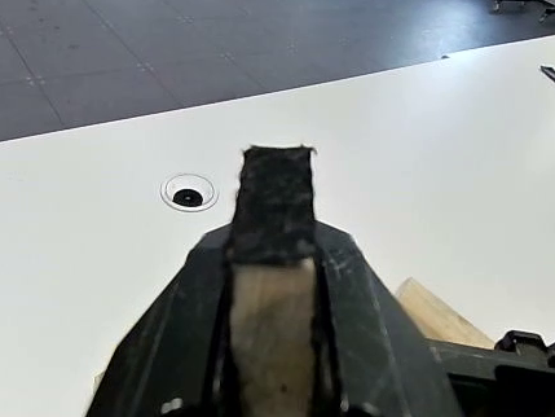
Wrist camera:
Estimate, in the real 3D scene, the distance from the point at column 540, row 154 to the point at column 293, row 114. About 40.9 centimetres.
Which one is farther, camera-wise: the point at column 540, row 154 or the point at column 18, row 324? The point at column 540, row 154.
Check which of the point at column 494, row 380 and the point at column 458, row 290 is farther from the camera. The point at column 458, row 290.
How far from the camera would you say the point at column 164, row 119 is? About 48.2 centimetres.
